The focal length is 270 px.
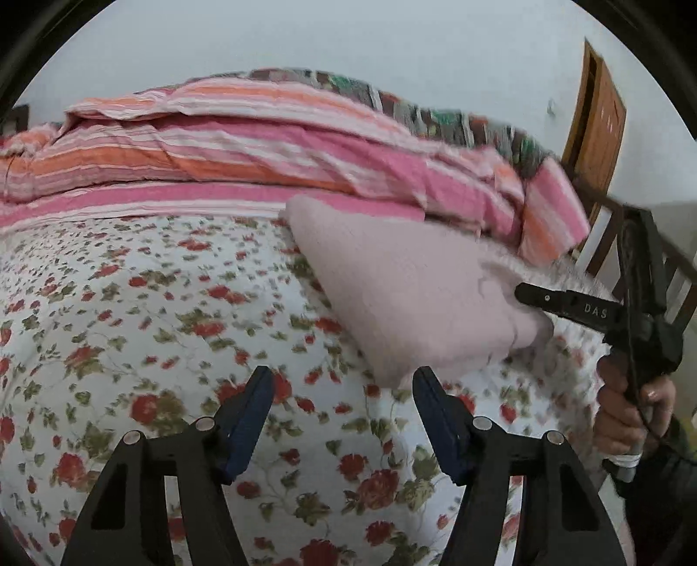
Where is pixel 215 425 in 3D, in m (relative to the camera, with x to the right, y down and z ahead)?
(-0.040, 0.038, 0.070)

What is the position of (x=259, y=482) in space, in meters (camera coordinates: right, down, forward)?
(-0.038, 0.080, 0.095)

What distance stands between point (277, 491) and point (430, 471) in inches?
3.11

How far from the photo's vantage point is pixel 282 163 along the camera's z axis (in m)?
0.386

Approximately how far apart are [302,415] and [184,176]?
42.3cm

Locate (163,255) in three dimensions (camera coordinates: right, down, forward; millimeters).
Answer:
(-179, -46, 217)

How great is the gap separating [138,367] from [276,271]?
0.153 metres

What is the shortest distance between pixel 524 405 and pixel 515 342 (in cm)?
5.2

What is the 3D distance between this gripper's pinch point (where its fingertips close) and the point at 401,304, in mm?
55

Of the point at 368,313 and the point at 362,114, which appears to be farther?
the point at 362,114

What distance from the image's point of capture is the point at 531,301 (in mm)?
188

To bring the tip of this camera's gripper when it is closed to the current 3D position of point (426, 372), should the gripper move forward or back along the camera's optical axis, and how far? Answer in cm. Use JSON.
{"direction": "back", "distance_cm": 2.6}

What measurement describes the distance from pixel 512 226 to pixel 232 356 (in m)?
0.711

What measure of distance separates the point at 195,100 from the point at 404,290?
0.430 meters

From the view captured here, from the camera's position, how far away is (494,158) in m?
0.527

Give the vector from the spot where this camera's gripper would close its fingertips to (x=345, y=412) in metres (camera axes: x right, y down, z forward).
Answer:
(0.001, 0.023, 0.003)

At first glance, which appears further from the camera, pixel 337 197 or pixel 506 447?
pixel 337 197

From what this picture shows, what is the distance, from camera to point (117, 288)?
161mm

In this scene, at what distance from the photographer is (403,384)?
132 millimetres

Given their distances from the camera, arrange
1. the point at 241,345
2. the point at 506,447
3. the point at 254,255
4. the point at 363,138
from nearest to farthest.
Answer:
the point at 506,447, the point at 241,345, the point at 254,255, the point at 363,138

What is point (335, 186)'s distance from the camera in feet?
1.451

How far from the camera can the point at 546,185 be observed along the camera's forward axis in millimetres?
475

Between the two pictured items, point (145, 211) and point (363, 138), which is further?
point (363, 138)

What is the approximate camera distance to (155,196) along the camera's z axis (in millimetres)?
313

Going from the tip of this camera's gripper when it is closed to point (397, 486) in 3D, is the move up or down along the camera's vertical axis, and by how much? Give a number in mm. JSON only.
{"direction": "down", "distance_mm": 56}

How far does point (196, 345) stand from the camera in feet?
0.474

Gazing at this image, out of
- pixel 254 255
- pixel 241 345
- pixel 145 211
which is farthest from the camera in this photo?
pixel 145 211
